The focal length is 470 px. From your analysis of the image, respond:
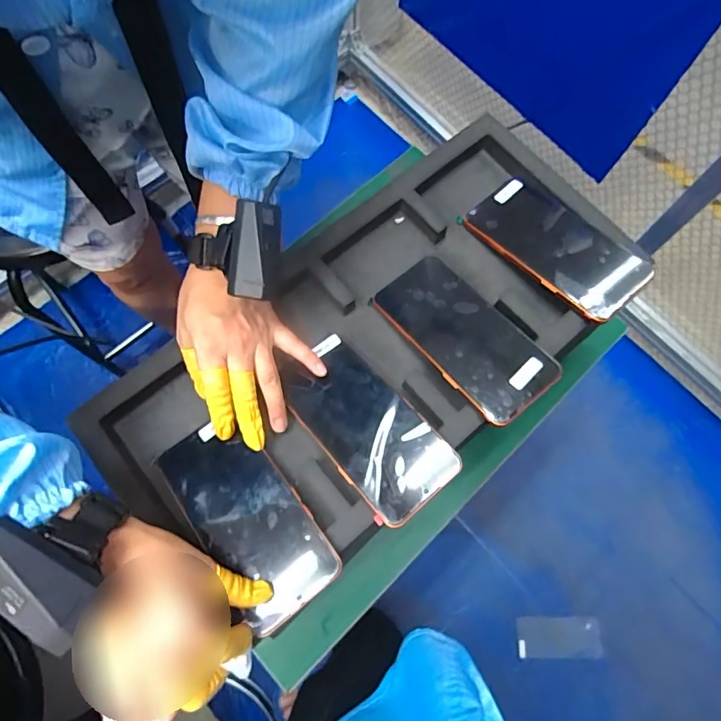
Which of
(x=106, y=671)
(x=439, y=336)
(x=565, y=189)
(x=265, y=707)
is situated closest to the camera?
(x=106, y=671)

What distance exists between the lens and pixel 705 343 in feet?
3.233

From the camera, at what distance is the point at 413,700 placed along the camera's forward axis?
0.403 m

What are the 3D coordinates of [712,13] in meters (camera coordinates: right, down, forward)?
(0.452, -0.446, 0.602)

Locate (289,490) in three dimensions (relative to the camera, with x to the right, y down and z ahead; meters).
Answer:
(-0.055, 0.101, 0.364)

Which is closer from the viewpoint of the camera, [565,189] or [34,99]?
[34,99]

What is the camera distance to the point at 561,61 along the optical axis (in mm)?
790

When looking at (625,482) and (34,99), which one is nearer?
(34,99)

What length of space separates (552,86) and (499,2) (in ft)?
0.609

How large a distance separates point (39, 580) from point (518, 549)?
3.085ft

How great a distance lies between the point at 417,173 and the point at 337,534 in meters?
0.334

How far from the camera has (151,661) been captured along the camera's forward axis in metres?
0.261

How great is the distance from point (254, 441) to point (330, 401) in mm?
69

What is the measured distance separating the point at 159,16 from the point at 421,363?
33.7 cm

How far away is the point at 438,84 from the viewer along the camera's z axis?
1140 mm

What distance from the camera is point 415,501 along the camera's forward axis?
0.353 m

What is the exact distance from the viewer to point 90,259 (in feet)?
2.030

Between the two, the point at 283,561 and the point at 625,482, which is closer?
the point at 283,561

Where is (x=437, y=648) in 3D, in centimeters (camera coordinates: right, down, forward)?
(7.0, 26.4, 43.0)

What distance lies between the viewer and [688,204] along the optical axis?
757 mm

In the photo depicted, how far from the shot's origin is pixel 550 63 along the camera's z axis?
2.650 ft

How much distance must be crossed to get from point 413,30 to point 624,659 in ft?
4.740

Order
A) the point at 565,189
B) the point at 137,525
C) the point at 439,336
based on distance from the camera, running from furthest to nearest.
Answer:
the point at 565,189 > the point at 439,336 > the point at 137,525
